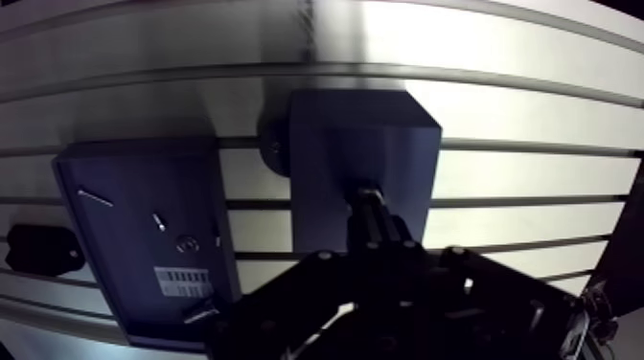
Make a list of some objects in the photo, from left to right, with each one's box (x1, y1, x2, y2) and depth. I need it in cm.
1. black plastic part: [6, 225, 85, 277]; 27.6 cm
2. metal screw: [176, 236, 199, 253]; 27.9 cm
3. black plastic part: [259, 119, 290, 177]; 23.6 cm
4. dark blue box: [289, 90, 442, 253]; 17.1 cm

